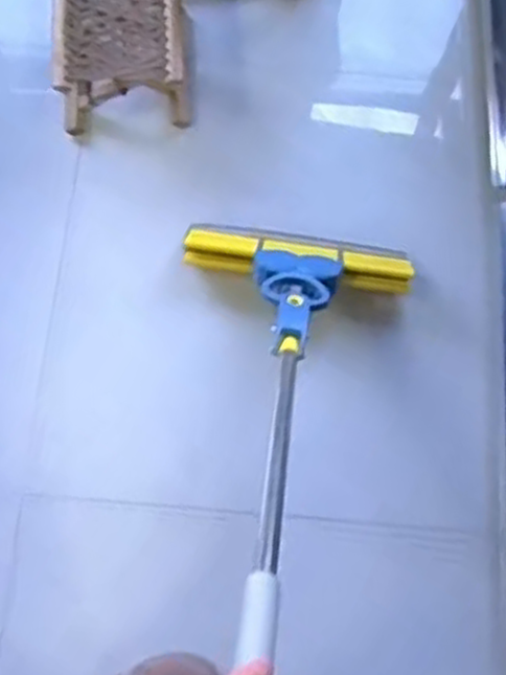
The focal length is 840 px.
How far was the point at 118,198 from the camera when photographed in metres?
1.432

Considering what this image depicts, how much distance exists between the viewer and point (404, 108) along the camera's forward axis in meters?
1.472

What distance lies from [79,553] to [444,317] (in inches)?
26.24

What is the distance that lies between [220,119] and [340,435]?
0.576 m

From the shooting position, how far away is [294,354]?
1092mm

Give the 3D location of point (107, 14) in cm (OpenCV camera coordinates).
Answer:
(-24.0, -52.9, 132.1)

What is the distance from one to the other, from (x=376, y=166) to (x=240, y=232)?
0.289 metres

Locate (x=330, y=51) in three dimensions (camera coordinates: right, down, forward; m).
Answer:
(0.143, -0.524, 1.483)

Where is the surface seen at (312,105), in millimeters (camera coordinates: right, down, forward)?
(106, -416, 1458)

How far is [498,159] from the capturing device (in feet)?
4.547

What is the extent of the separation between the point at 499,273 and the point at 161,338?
57.4 cm

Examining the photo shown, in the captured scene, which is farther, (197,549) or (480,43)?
(480,43)

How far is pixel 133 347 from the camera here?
1.450 m

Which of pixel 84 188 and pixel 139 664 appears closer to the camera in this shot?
pixel 139 664

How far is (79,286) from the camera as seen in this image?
143.6cm

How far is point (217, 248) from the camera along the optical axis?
4.376 ft

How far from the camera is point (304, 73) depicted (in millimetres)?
1478

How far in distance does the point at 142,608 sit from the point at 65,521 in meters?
0.168

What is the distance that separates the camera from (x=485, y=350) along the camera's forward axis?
1.334m

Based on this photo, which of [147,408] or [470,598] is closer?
[470,598]

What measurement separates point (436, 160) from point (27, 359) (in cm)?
78.4
